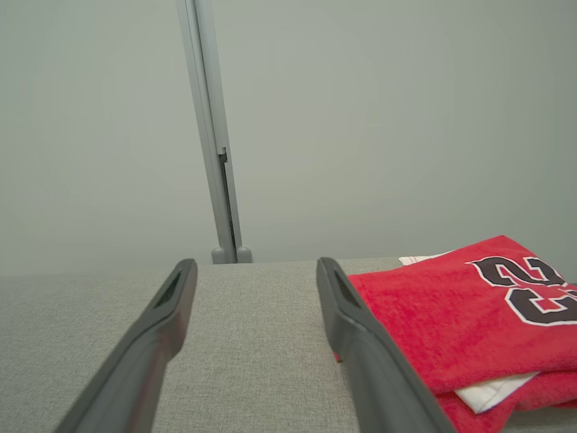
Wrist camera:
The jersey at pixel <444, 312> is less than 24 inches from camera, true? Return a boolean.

True

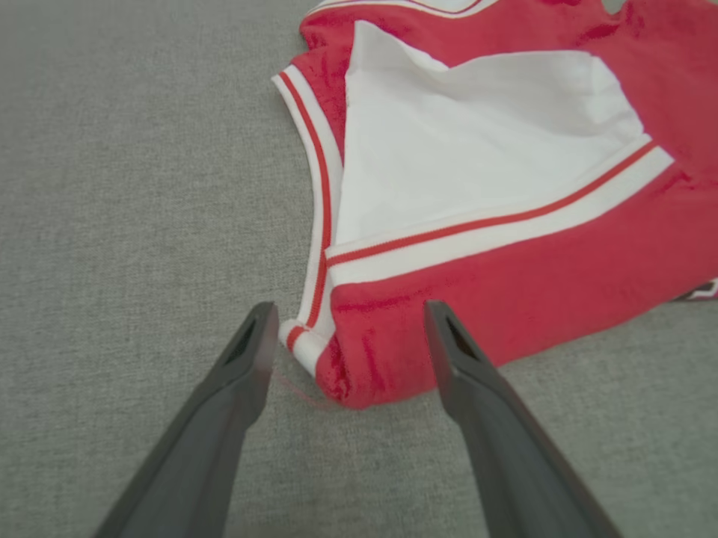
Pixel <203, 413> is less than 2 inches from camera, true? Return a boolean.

False

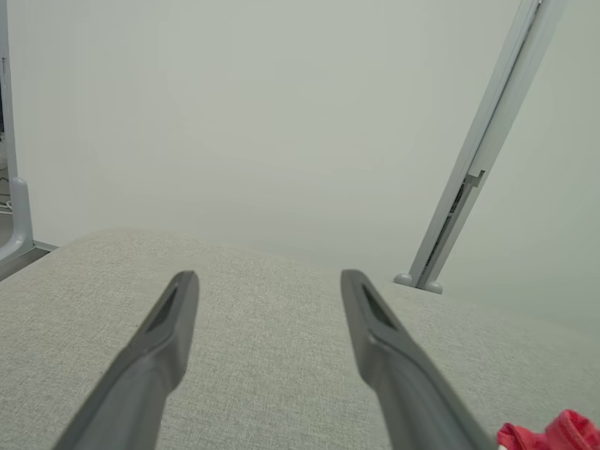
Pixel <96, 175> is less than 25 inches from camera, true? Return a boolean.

False

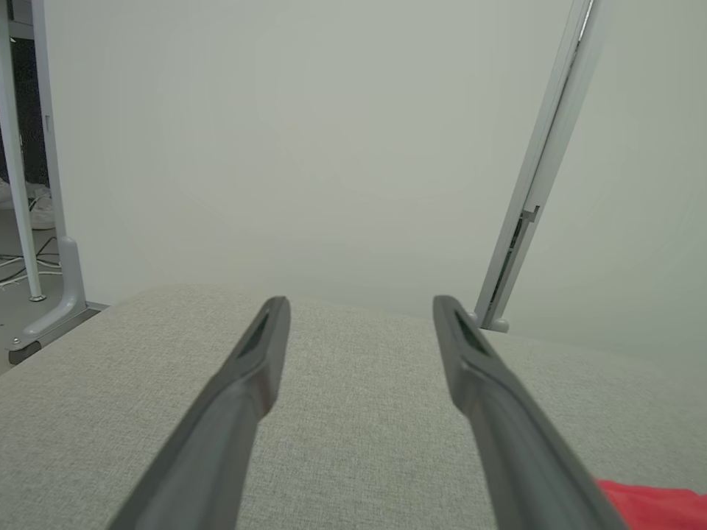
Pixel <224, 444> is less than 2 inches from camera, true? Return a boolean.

False

